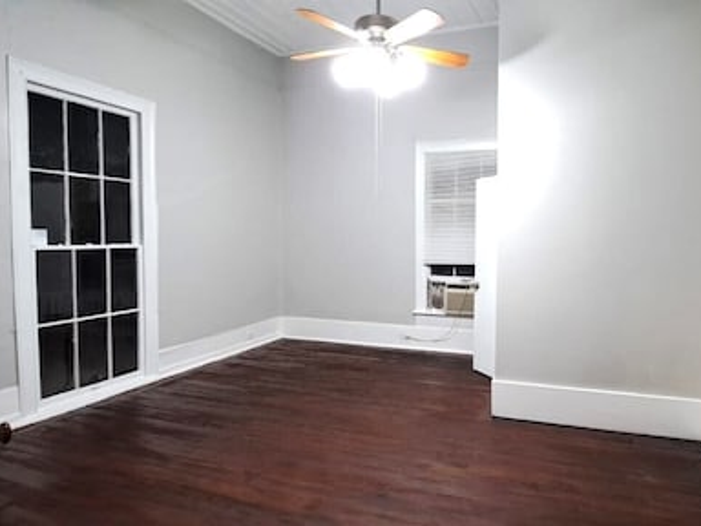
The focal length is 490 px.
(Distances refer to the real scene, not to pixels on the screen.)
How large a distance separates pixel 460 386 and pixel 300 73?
3.71 metres

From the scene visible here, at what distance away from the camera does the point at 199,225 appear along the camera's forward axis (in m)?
4.55

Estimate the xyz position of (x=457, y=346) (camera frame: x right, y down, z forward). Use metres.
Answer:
(1.09, 0.83, 4.76)

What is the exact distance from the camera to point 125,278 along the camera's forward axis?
402cm

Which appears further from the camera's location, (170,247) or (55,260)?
(170,247)

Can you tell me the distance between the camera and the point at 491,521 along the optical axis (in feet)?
6.45

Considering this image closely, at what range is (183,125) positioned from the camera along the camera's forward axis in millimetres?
4334

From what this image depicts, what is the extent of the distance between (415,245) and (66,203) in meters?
2.93

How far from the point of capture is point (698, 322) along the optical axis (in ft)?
8.40

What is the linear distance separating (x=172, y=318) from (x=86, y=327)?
0.69 metres

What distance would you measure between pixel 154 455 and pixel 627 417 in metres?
2.69

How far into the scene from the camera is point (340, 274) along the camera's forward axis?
17.5ft

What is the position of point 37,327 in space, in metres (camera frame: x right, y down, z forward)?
(-1.99, 0.42, 3.40)

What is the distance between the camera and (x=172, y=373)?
4.29 meters

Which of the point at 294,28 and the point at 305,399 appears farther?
the point at 294,28

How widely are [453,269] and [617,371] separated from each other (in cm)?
230

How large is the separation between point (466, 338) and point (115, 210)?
324 cm

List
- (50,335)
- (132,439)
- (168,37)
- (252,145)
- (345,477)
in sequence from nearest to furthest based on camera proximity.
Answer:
(345,477)
(132,439)
(50,335)
(168,37)
(252,145)

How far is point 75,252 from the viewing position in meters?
3.69

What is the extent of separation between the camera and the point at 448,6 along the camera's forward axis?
4.18 m

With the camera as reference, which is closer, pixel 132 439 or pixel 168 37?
pixel 132 439

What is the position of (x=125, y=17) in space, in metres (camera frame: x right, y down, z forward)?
(-1.63, -1.81, 3.81)

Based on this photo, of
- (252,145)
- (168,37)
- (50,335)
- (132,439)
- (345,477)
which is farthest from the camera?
(252,145)
